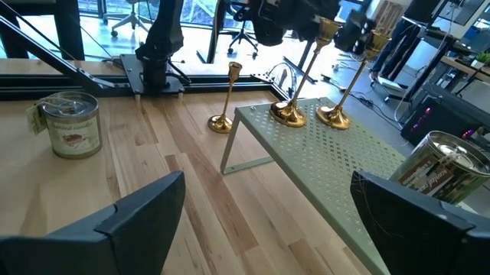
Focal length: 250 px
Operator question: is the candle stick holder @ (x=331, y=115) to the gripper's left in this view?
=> no
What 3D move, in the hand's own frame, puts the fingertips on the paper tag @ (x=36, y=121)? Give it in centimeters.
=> left: 34.9 centimeters; down: 5.6 centimeters; forward: 27.5 centimeters
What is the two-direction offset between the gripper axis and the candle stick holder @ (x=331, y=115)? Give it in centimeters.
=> right: 13.7 centimeters; down: 6.6 centimeters
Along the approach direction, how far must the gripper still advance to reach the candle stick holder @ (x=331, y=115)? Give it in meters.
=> ~0.341 meters
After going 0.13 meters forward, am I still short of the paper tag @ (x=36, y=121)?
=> yes
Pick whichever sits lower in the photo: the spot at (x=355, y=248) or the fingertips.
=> the spot at (x=355, y=248)
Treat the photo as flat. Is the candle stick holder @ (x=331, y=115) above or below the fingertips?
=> above
